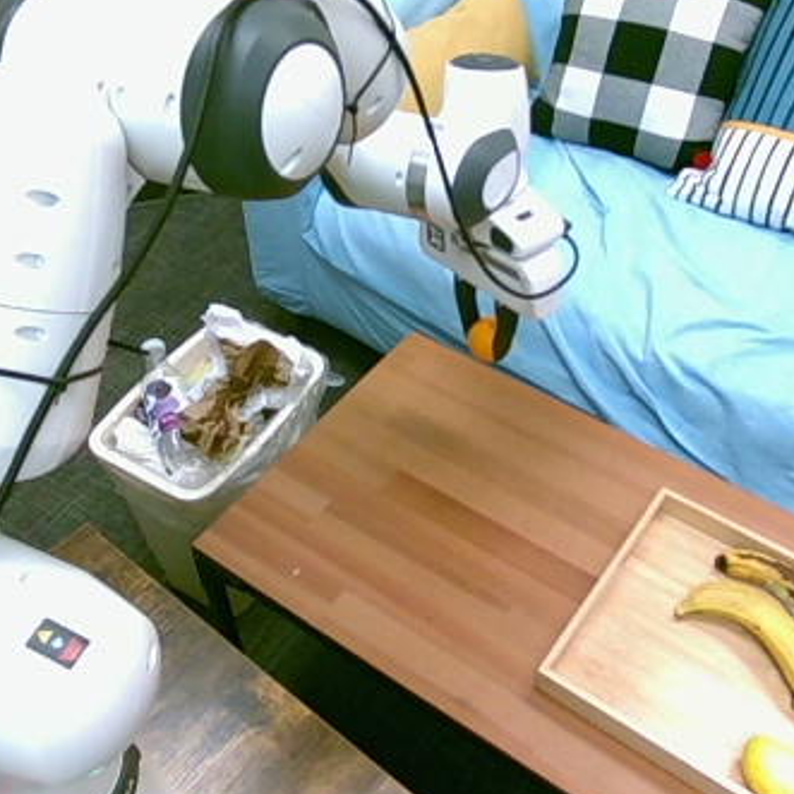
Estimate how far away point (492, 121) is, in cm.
89.0
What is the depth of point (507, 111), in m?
0.906
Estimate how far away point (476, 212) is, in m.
0.880
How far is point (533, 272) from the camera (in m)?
0.981
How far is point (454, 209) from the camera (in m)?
0.877
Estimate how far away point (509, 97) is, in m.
0.903
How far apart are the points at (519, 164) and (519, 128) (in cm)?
4.1
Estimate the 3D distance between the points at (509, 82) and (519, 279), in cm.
20.4
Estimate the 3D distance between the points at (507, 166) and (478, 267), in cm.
18.5
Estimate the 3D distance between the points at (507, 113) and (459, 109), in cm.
5.0
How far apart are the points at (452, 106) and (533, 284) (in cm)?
20.0
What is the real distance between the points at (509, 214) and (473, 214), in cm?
11.1
